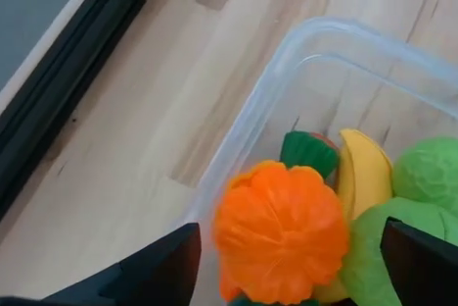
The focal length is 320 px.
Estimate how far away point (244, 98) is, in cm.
20.2
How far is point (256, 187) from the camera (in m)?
0.113
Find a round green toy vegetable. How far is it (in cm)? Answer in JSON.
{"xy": [448, 176], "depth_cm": 13.2}
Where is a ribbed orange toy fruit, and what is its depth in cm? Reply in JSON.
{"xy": [281, 235], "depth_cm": 10.8}
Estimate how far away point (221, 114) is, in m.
0.198
